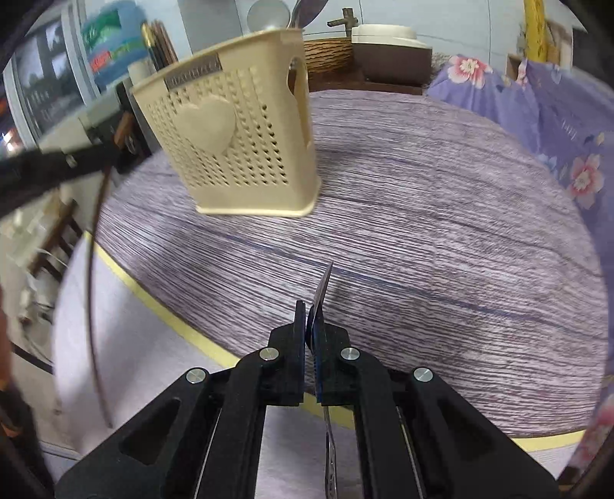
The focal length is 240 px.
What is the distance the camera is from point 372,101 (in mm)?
387

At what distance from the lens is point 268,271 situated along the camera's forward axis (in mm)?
177

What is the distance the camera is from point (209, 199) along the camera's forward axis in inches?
8.70

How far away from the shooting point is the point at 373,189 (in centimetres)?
21.8

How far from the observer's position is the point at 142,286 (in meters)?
0.187

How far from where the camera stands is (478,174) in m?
0.212

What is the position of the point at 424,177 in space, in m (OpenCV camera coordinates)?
(0.122, -0.074, 0.219)

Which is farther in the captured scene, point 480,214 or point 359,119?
point 359,119

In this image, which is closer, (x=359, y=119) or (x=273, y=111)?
(x=273, y=111)

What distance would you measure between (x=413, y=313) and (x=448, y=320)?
0.084 ft

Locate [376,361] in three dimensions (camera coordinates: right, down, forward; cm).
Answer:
(2.4, 4.0, 7.4)

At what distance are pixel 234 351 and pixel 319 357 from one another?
0.276 feet

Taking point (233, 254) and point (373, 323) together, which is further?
point (233, 254)

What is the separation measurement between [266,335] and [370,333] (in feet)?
0.219

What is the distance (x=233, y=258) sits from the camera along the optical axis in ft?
0.624

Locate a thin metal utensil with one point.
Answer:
(322, 292)

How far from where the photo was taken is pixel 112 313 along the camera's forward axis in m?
0.171

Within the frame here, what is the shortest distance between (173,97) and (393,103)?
0.398m
